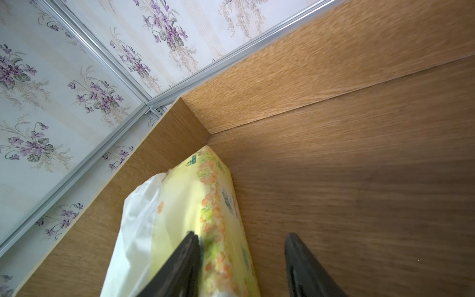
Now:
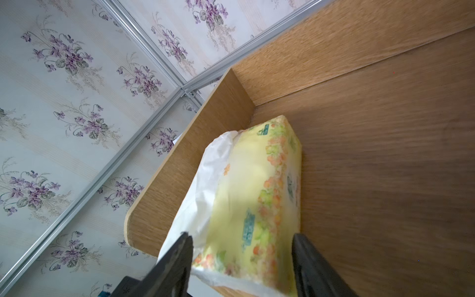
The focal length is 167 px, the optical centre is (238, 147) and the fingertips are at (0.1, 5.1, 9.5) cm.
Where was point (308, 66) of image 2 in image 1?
[255, 101]
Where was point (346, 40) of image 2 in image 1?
[285, 81]
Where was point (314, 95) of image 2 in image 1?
[260, 130]
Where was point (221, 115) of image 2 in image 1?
[165, 149]
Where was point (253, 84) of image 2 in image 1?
[205, 114]
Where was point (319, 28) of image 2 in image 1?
[259, 68]
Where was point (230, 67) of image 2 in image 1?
[180, 96]
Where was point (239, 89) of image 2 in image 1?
[190, 118]
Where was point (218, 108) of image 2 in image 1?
[161, 142]
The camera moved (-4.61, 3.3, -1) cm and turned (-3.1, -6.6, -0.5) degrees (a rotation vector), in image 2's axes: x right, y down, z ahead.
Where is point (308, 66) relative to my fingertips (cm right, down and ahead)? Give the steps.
Match in image 1: (255, 101)
Lens distortion: small
Without the rotation = (255, 101) rotated by (3.1, 6.6, 0.5) degrees = (276, 90)
Disparity in x = 276 - 308 = -32 px
Pixels from centre = 276 - 238 = 38 px
Depth = (focal length * move right - pixels from centre * move ahead) / disparity = (167 * (-4.61) - 38 * (-1)) / (-32) = (-769.87 - (-38)) / (-32) = -731.87 / (-32) = 22.9 cm
Right of the camera ~ 9.7 cm
Down from the camera ~ -10.4 cm
Offset = (right, down, depth) - fingertips = (9.7, -10.4, 22.9) - (0.1, 5.1, 9.5) = (9.6, -15.5, 13.4) cm
Is that point where the fingertips would close? no
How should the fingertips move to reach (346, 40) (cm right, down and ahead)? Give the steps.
Match in image 1: (285, 81)
Lens distortion: small
Without the rotation = (285, 81) rotated by (3.1, 6.6, 0.5) degrees = (309, 68)
Disparity in x = 309 - 346 = -37 px
Pixels from centre = 309 - 238 = 71 px
Depth = (focal length * move right - pixels from centre * move ahead) / disparity = (167 * (-4.61) - 71 * (-1)) / (-37) = (-769.87 - (-71)) / (-37) = -698.87 / (-37) = 18.9 cm
Right of the camera ~ 12.4 cm
Down from the camera ~ -11.3 cm
Offset = (right, down, depth) - fingertips = (12.4, -11.3, 18.9) - (0.1, 5.1, 9.5) = (12.3, -16.4, 9.4) cm
Is that point where the fingertips would close? no
